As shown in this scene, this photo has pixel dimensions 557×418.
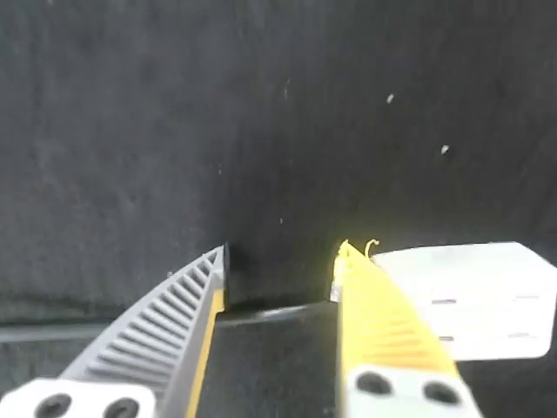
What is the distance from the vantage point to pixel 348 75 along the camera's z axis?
0.114 metres

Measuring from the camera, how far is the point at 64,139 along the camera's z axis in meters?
0.116

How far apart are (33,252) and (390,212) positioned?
0.371 ft

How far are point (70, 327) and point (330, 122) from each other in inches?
4.23

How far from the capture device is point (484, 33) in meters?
0.111

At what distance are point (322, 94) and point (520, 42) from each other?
0.057 m

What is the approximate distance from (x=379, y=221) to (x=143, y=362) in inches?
3.18

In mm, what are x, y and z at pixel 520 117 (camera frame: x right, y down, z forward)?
(75, -25, 118)

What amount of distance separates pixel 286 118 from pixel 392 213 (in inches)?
1.77

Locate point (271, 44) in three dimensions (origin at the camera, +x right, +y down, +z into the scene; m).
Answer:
(0.001, -0.044, 0.111)

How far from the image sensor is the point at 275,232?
127 millimetres

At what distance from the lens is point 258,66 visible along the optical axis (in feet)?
0.368

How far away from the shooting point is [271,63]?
4.41 inches

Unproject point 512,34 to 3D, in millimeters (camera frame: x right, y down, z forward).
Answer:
(69, -47, 111)

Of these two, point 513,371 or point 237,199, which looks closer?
point 237,199

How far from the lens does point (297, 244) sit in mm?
128

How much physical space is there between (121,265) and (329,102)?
0.082 metres

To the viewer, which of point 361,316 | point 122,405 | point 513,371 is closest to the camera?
point 122,405

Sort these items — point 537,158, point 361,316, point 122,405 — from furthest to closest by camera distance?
point 537,158
point 361,316
point 122,405

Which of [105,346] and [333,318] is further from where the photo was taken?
[333,318]

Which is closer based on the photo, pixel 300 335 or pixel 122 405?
pixel 122 405

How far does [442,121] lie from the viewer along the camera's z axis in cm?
11.8

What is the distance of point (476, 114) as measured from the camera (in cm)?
11.8
